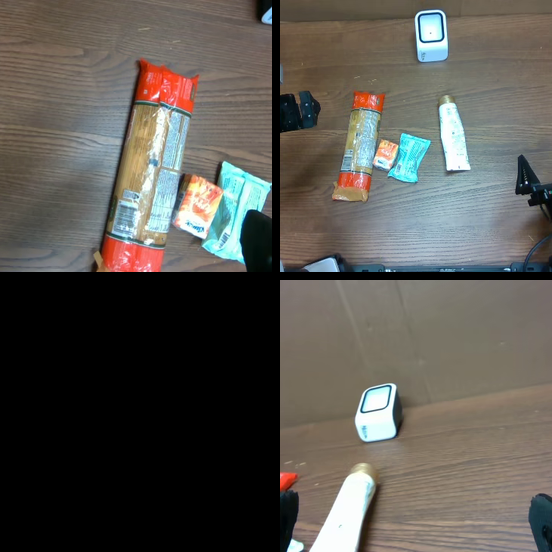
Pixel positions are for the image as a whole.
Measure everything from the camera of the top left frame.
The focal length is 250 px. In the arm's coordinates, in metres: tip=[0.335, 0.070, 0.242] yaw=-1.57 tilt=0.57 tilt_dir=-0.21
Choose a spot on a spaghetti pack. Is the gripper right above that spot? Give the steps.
Spaghetti pack: pixel (156, 166)
Spot straight below the gripper: (82, 178)
Gap right in the image ≈ 0.093 m
Gap up in the image ≈ 0.019 m
Image right, in the arm's axes = (cos(yaw), sin(yaw)) = (cos(-1.57), sin(-1.57)) = (0.001, -1.000)
Image up, in the arm's axes = (-sin(yaw), cos(yaw)) = (1.000, 0.001)
Move = gap right × image right + gap up × image up = 0.093 × (0.001, -1.000) + 0.019 × (1.000, 0.001) = (0.019, -0.093) m
New position = tip + move = (0.335, 0.070) + (0.019, -0.093) = (0.354, -0.023) m
Distance to move = √(0.019² + (-0.093)²) = 0.095 m
Lined up (within 0.02 m)? 0.095 ≥ 0.02, so no
